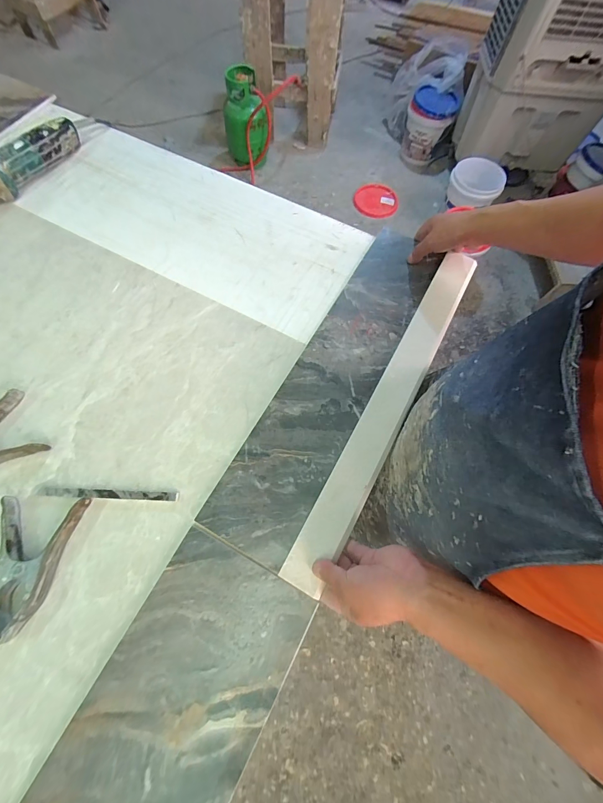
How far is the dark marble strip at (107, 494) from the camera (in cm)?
44.4
